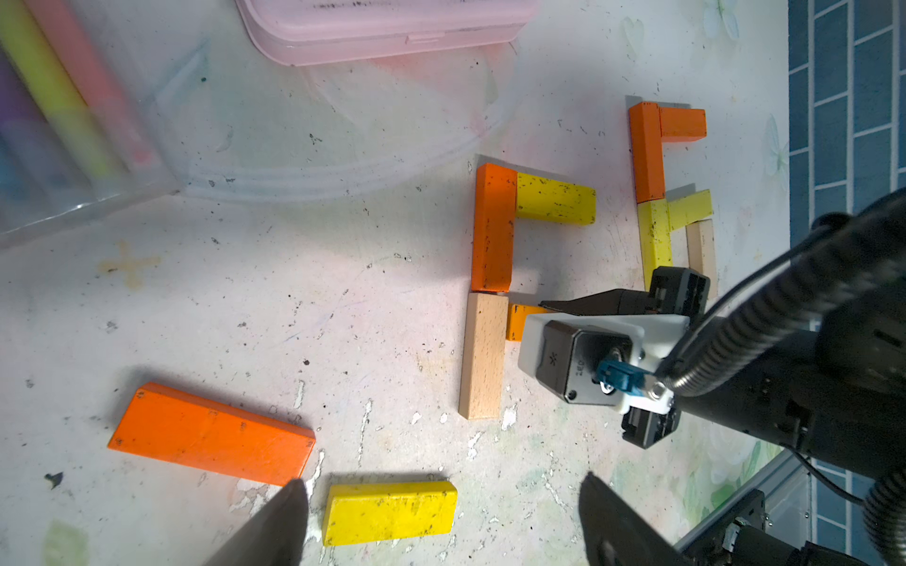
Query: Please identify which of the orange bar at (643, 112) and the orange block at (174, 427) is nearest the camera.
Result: In this photo, of the orange bar at (643, 112) and the orange block at (174, 427), the one closer to the camera is the orange block.
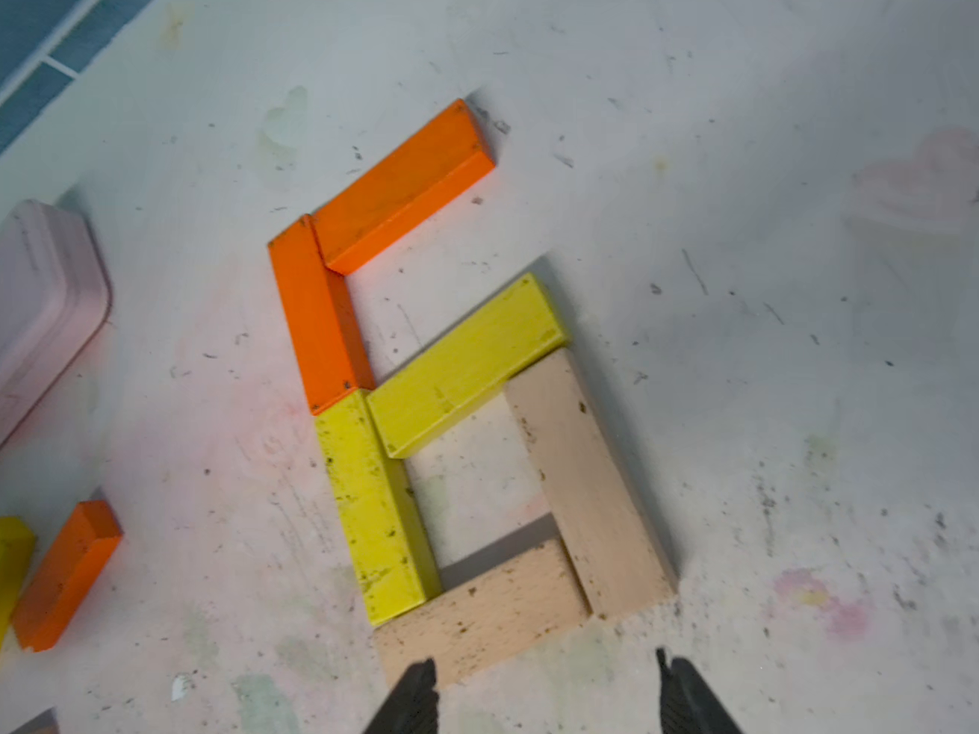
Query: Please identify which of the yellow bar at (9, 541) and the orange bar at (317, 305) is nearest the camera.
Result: In this photo, of the yellow bar at (9, 541) and the orange bar at (317, 305), the one closer to the camera is the orange bar.
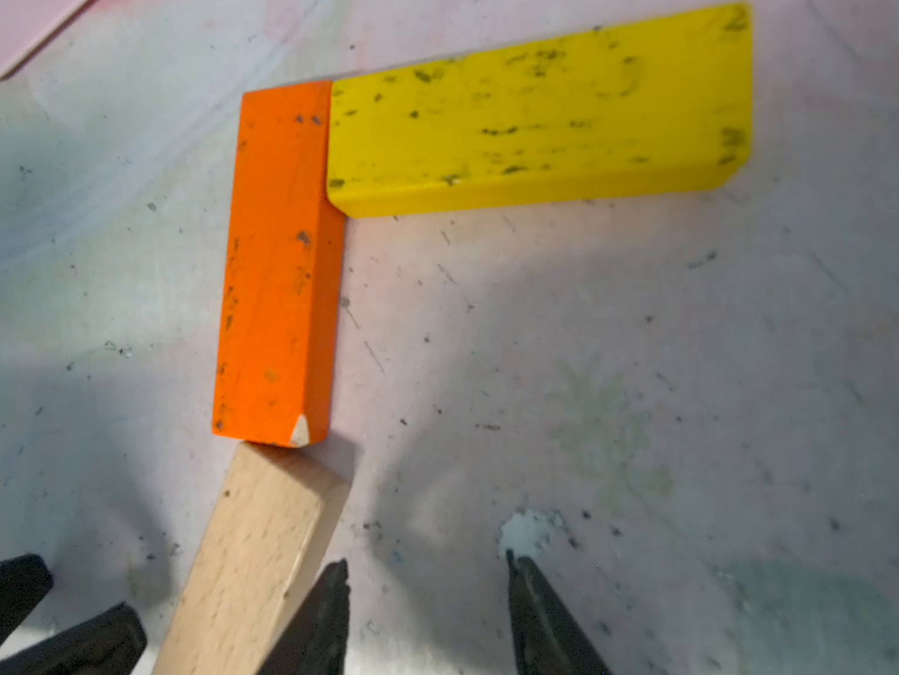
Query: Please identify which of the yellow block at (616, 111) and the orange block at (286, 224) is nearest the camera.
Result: In this photo, of the yellow block at (616, 111) and the orange block at (286, 224), the one closer to the camera is the yellow block.
